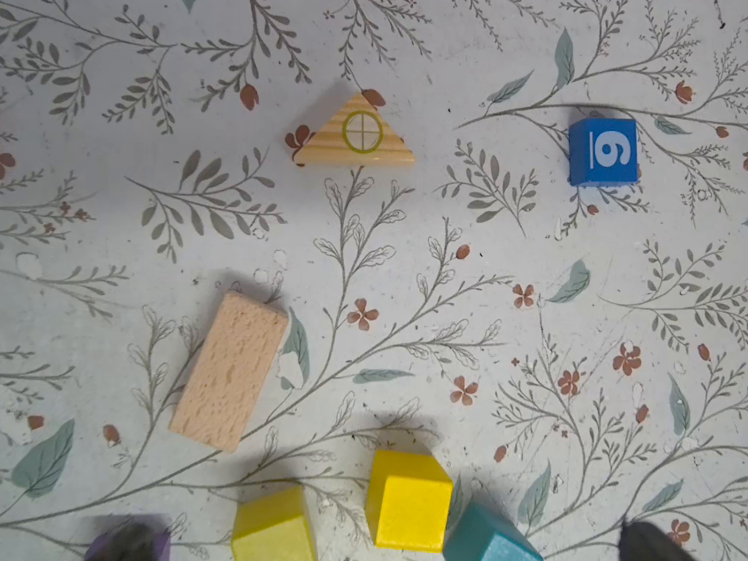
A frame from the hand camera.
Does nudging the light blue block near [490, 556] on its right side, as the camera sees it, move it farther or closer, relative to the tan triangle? closer
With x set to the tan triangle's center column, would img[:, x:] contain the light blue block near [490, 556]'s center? yes
